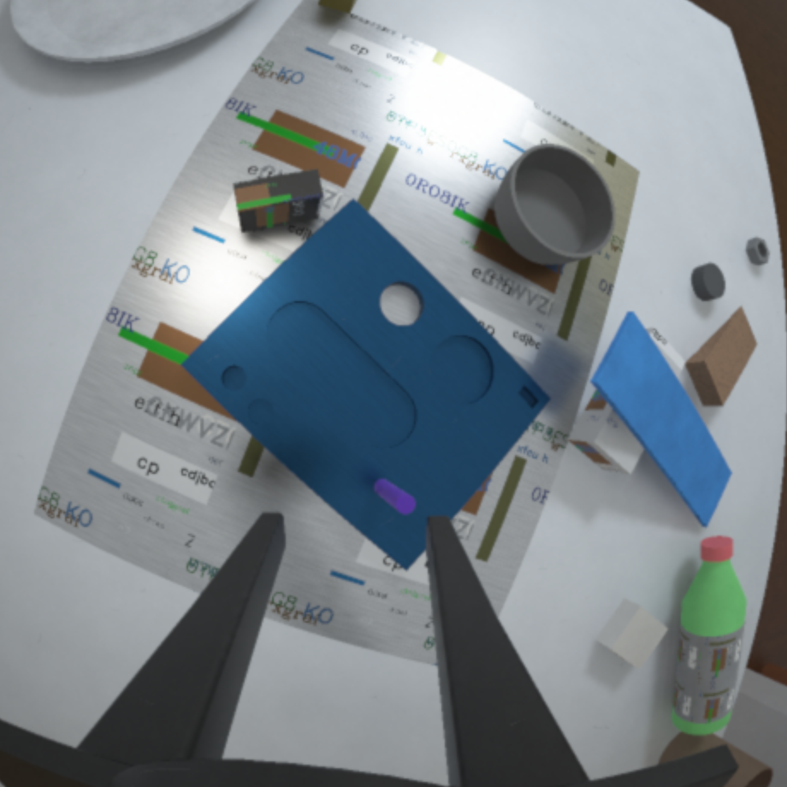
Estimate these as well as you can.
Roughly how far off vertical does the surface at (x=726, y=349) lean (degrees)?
77 degrees.
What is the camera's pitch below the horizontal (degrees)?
77 degrees.
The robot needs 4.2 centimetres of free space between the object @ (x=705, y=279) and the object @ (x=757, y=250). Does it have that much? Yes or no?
Yes.
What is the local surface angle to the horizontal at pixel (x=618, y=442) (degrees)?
0 degrees.
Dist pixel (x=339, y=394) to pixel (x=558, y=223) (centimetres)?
20.7 centimetres.
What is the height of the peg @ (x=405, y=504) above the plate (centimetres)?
5.8 centimetres.
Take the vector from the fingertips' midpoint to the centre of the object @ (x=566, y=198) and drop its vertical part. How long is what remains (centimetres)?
24.6 centimetres.
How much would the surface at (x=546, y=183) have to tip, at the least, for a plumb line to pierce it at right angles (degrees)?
0 degrees.
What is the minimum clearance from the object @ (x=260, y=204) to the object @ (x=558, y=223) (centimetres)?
12.3 centimetres.
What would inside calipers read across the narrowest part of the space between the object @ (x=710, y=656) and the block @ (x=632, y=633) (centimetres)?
2.1 centimetres.
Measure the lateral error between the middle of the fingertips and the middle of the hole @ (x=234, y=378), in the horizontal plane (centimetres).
7.2 centimetres.
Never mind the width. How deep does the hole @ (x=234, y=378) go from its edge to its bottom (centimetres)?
0.9 centimetres.
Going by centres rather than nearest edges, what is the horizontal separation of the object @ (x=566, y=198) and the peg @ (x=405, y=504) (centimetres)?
23.0 centimetres.
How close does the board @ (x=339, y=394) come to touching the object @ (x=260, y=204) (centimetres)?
0.7 centimetres.
